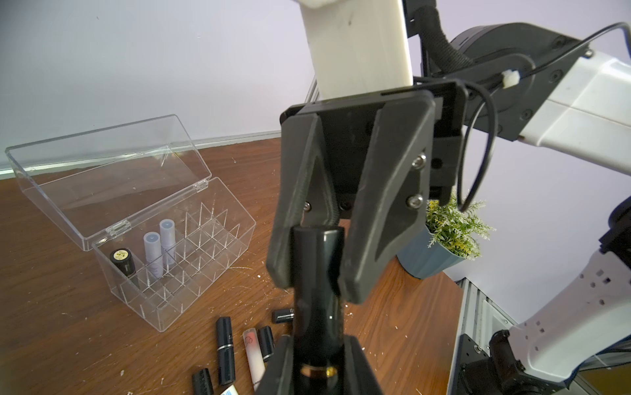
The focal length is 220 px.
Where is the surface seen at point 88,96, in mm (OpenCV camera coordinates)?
(-379, -186, 371)

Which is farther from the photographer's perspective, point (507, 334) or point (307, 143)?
point (507, 334)

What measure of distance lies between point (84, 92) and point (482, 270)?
0.933m

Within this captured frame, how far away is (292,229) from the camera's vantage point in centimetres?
8.7

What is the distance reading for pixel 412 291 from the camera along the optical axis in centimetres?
53.0

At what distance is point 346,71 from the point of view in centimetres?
11.2

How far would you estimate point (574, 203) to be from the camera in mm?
464

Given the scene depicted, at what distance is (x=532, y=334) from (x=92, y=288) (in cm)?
63.2

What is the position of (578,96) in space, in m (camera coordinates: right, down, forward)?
(0.170, -0.073, 0.144)

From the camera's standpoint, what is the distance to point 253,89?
582 millimetres

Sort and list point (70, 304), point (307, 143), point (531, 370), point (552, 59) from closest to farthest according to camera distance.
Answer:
point (307, 143)
point (552, 59)
point (70, 304)
point (531, 370)

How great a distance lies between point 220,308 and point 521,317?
0.745 m

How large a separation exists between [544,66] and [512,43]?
0.075 ft

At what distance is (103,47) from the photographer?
34.6cm

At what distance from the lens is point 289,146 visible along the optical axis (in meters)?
0.108

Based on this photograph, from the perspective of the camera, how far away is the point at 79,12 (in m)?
0.307

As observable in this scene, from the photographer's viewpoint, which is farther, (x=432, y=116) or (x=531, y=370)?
(x=531, y=370)

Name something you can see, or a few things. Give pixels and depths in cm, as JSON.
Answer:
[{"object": "black lipstick", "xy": [317, 260], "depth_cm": 7.8}, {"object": "open organizer", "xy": [191, 293], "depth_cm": 32.3}]
